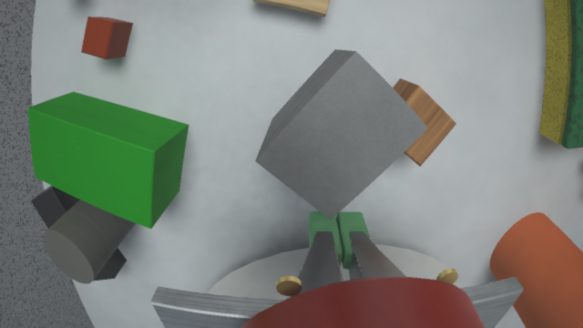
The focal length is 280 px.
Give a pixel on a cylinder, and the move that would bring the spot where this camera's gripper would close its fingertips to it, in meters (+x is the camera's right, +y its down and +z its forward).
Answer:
(85,240), offset (-0.122, 0.018, 0.005)

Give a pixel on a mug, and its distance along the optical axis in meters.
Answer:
(542, 272), 0.120 meters

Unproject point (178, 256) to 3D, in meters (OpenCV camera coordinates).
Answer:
(-0.081, 0.066, 0.183)

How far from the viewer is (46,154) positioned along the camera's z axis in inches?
4.28

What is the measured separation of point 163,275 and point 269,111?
15.5 cm

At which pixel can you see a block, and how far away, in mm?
(338,133), 85 mm

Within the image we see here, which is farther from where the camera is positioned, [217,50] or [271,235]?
[271,235]

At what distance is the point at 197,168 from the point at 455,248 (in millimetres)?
183

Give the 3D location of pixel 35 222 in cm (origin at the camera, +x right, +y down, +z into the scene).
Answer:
(-59.1, 13.6, 44.3)

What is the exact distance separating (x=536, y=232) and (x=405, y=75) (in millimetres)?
152

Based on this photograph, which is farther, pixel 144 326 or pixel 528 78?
pixel 144 326

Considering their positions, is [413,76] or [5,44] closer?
[413,76]

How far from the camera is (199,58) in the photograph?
5.05 inches

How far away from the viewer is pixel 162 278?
7.66 inches

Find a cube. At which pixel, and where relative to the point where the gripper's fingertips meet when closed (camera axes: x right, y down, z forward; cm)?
[428,116], offset (4.2, -4.2, 0.2)

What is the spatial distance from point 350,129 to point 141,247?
17.8 cm

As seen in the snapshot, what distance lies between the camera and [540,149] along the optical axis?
0.138 meters

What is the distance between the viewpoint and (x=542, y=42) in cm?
11.0

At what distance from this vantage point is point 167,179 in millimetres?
131

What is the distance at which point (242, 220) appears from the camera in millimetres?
166

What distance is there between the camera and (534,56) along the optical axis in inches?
4.51
